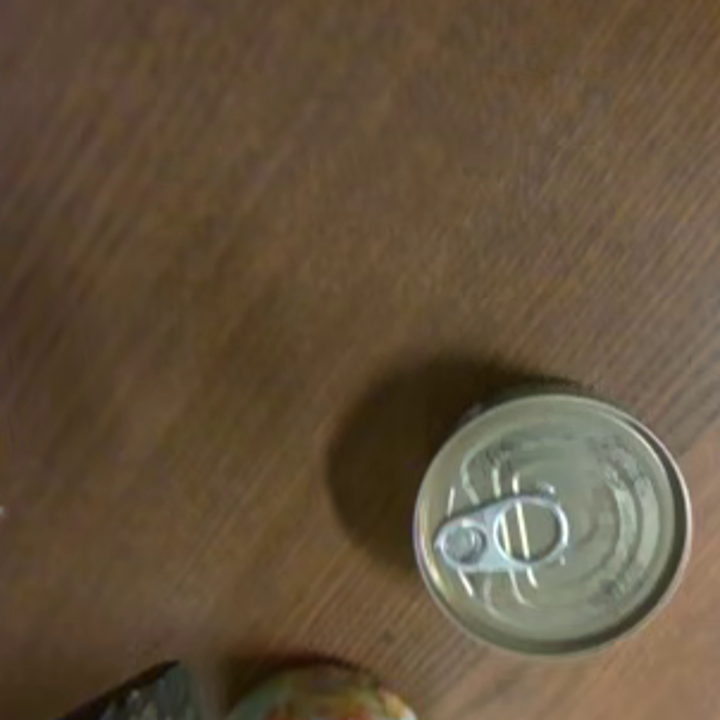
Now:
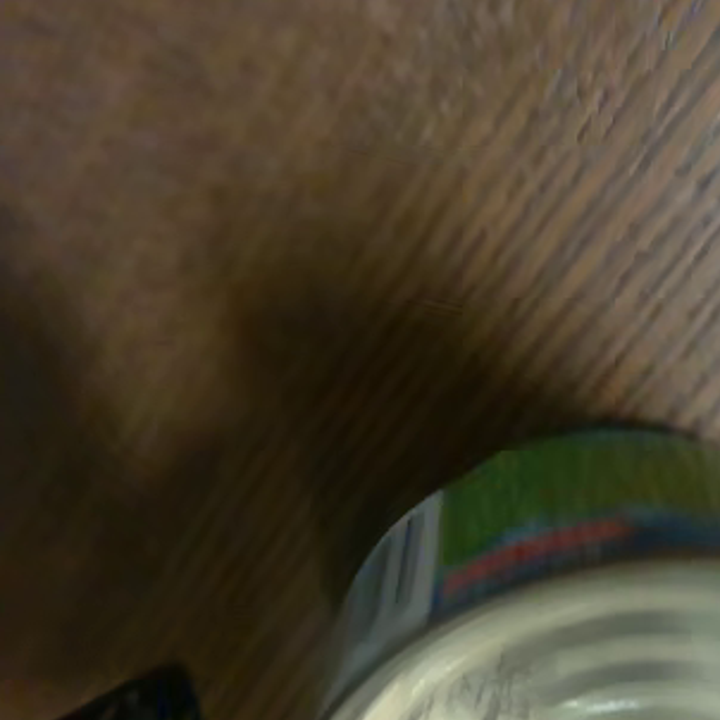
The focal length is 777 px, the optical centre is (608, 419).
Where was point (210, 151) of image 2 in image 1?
[406, 270]
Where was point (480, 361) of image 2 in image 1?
[500, 353]
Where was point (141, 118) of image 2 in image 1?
[384, 258]
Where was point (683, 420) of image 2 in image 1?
[586, 383]
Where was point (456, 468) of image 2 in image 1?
[488, 401]
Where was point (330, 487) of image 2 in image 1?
[435, 407]
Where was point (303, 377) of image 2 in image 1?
[430, 358]
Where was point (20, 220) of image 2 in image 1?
[335, 294]
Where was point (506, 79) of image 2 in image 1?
[513, 246]
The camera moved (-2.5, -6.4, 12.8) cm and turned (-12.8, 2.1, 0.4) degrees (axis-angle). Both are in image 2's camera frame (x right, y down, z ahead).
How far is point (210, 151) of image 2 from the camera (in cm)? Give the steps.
In image 1: (406, 270)
Lens distortion: small
Without the rotation = (406, 270) rotated by (12.8, -2.1, -0.4) degrees = (358, 78)
Disparity in x = 358 - 210 = 148 px
Pixels from centre = 358 - 608 = -250 px
Depth = (focal length * move right - pixels from centre * move ahead) / disparity = (777 * (-2.5) - (-250) * 12.8) / 148 = (-1942.5 - (-3200)) / 148 = 1257.5 / 148 = 8.5 cm
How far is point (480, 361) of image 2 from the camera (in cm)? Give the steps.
In image 1: (500, 353)
Lens distortion: small
Without the rotation = (500, 353) rotated by (12.8, -2.1, -0.4) degrees = (464, 172)
Disparity in y = 172 - 361 = -189 px
Pixels from centre = 172 - 419 = -247 px
Depth = (focal length * move down - pixels from centre * move ahead) / disparity = (777 * (-6.4) - (-247) * 12.8) / (-189) = (-4972.8 - (-3161.6)) / (-189) = -1811.2 / (-189) = 9.6 cm
